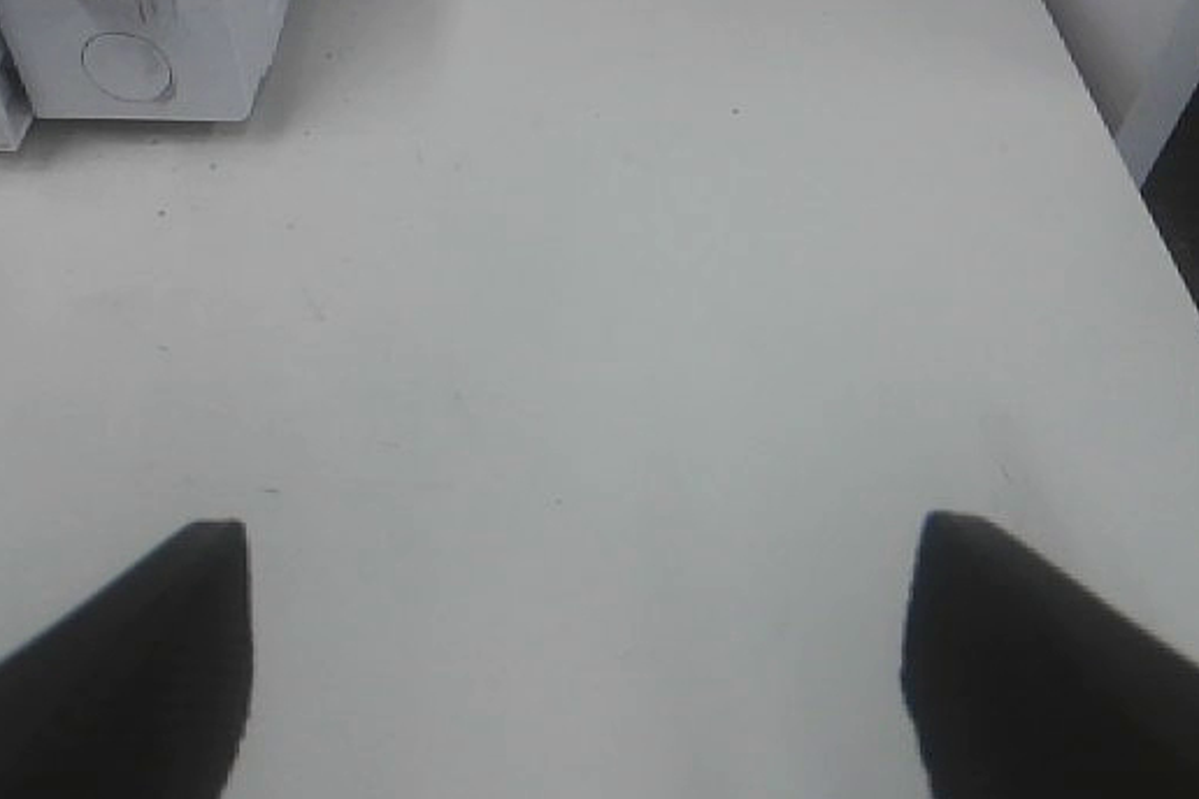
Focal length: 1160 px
Does the round button at column 128, row 66 surpass 6.3 cm in width? Yes or no? Answer: No.
